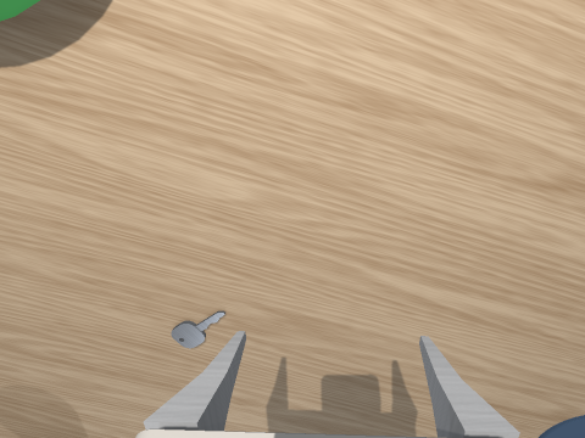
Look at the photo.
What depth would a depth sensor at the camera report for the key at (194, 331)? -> About 10.9 inches
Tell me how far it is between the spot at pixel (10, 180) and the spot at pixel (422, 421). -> About 14.5 inches
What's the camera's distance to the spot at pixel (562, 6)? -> About 6.2 inches
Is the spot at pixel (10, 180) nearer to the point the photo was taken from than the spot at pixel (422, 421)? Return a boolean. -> True
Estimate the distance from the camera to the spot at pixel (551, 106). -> About 7.0 inches
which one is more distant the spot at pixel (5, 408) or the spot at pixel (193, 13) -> The spot at pixel (5, 408)
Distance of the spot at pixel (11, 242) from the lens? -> About 10.4 inches
